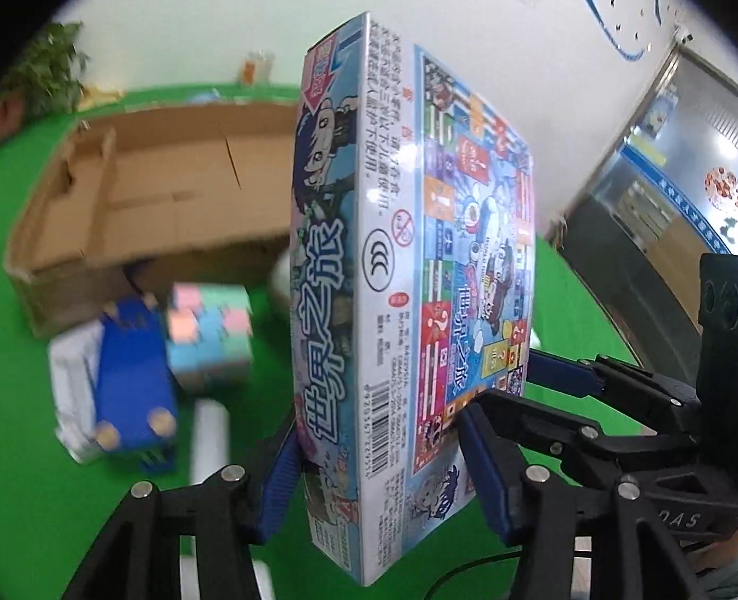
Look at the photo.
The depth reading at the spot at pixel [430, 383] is 0.098 m.
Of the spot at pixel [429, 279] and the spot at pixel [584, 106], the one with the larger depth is the spot at pixel [584, 106].
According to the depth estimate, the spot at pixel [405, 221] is 0.085 m from the camera.
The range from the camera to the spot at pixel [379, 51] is 0.073 m.
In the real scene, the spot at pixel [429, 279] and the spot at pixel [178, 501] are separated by 0.095 m, point to point.
